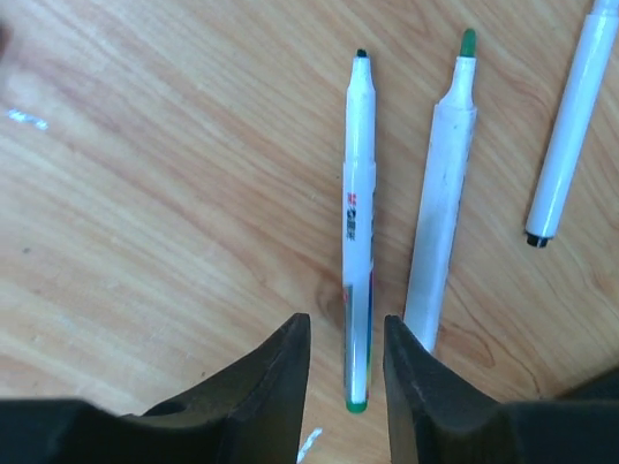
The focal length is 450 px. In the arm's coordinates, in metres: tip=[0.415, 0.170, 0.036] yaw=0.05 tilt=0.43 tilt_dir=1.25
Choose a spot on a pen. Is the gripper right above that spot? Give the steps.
Pen: at (603, 22)
Going straight down, the gripper lands at: (343, 314)
Offset right in the image: about 0.075 m
Offset up in the image: about 0.091 m
Image right, in the arm's axes = (cos(yaw), sin(yaw)) = (cos(0.05), sin(0.05)) = (0.999, 0.050)
Image up, in the arm's axes = (-sin(yaw), cos(yaw)) = (-0.050, 0.999)
Move = offset right * image right + offset up * image up = 0.075 * (0.999, 0.050) + 0.091 * (-0.050, 0.999) = (0.070, 0.095) m
New position = tip + move = (0.415, 0.170) + (0.070, 0.095) = (0.485, 0.265) m
Length of the move = sqrt(0.070^2 + 0.095^2) = 0.118 m
Lined up (within 0.02 m)? 0.118 >= 0.02, so no
